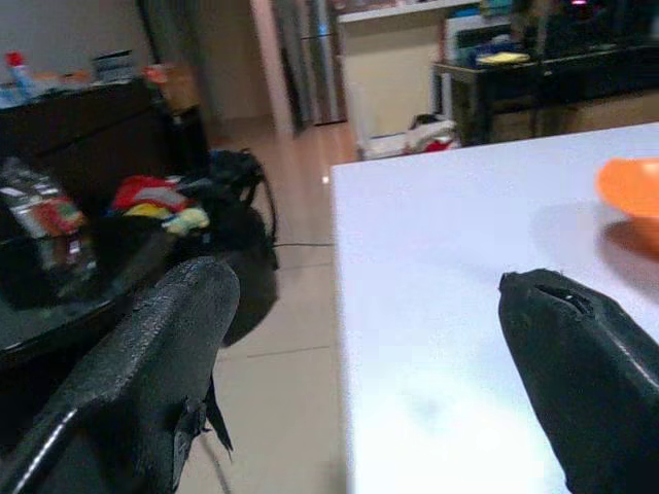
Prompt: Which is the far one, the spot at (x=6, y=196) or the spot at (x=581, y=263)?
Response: spot at (x=6, y=196)

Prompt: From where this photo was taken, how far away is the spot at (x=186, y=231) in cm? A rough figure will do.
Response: 110

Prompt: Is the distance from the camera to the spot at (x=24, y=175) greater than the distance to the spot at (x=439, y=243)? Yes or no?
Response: yes

